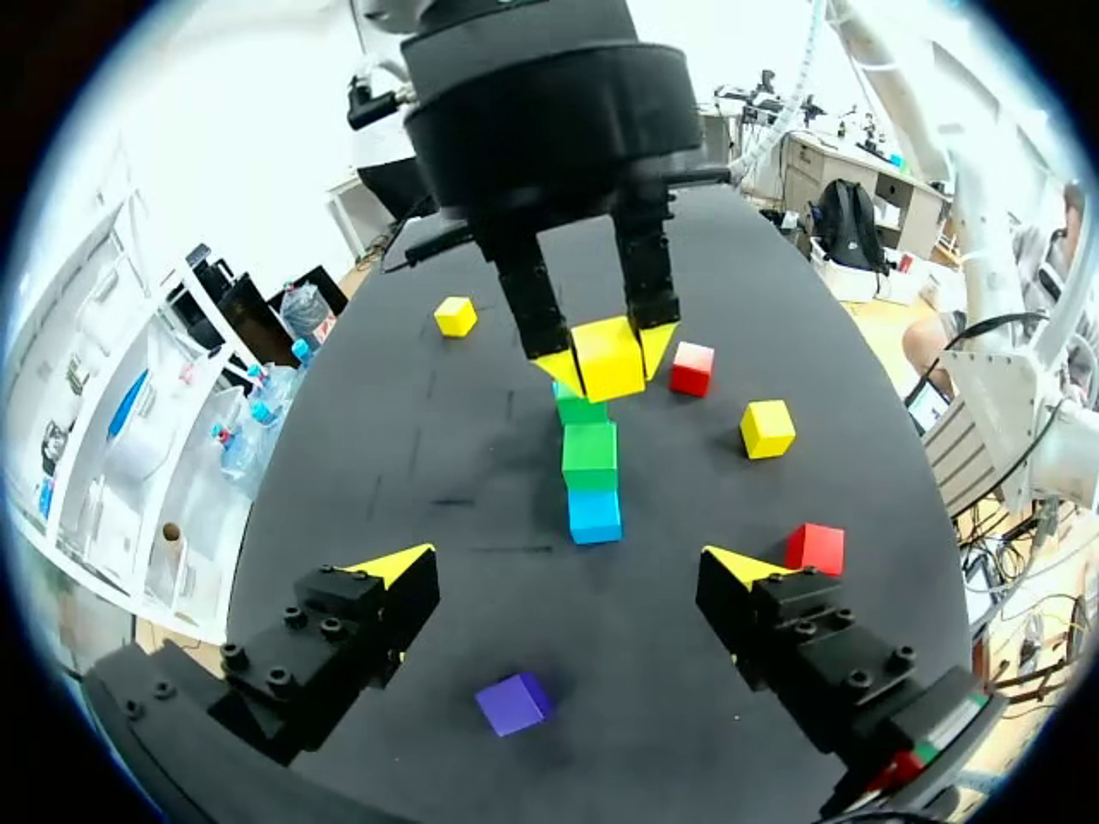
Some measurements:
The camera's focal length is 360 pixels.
Prompt: Does a 5 cm opening suffice to grasp the green cube at <589, 459> across its width? Answer yes or no.
Response: yes

Prompt: please estimate depth for the small purple cube at <512, 704>
(in centimetres)
Response: 14.7

Prompt: Tell me how far it is between the small purple cube at <512, 704> and the red cube at <692, 368>. (in centimetres)
Response: 25.4

